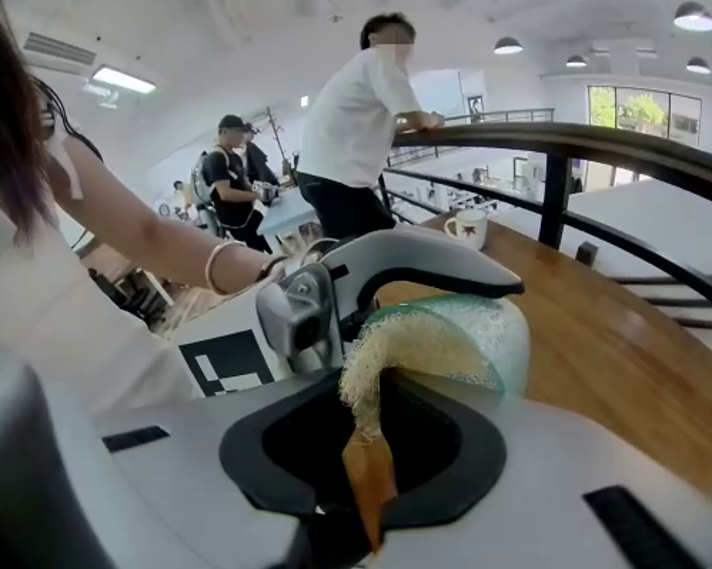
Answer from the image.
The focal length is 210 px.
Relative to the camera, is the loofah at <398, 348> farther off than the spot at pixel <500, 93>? no
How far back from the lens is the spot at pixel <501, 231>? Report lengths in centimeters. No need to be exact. 53 cm
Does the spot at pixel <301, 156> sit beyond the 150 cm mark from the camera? no
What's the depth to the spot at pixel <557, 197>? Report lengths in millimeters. 385 mm
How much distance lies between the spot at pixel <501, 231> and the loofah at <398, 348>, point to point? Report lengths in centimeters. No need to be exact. 63 cm
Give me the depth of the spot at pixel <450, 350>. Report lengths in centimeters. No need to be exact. 8 cm
